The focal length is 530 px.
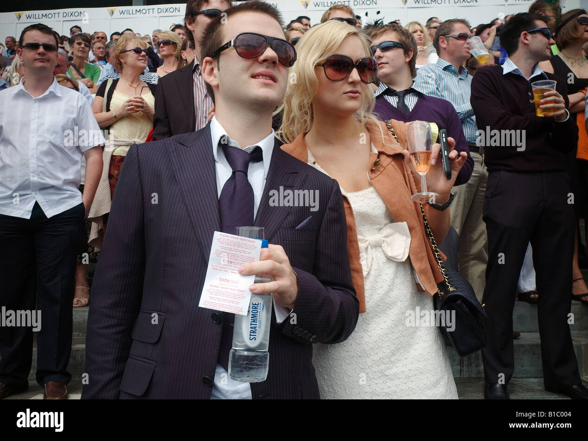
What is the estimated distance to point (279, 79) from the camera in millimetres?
2041

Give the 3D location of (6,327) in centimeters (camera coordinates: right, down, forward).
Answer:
(-228, 85, 423)

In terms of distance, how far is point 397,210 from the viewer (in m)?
2.39

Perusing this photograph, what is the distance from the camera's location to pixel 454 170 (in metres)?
2.52

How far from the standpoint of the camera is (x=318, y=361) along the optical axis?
7.82 feet

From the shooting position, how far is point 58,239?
13.8ft

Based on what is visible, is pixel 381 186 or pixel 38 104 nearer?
pixel 381 186

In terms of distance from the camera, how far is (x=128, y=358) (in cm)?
179

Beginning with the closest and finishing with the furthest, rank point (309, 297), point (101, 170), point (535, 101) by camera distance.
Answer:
point (309, 297) < point (535, 101) < point (101, 170)

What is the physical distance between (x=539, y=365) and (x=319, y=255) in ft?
12.0

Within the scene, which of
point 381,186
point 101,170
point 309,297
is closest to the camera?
point 309,297

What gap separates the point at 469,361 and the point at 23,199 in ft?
12.9

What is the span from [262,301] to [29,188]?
129 inches

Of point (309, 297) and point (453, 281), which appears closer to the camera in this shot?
point (309, 297)

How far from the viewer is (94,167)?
4.51 m

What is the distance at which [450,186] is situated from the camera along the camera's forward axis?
96.7 inches

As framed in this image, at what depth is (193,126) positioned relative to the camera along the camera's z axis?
388 centimetres

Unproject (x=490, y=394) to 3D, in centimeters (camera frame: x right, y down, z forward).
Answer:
(148, 131, 402)

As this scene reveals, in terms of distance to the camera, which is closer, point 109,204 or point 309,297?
point 309,297

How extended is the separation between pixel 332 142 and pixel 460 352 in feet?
3.72

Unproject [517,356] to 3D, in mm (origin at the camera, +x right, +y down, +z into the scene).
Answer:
(1974, 1196, 4711)

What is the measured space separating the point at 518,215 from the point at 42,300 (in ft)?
12.3

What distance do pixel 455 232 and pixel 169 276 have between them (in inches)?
118
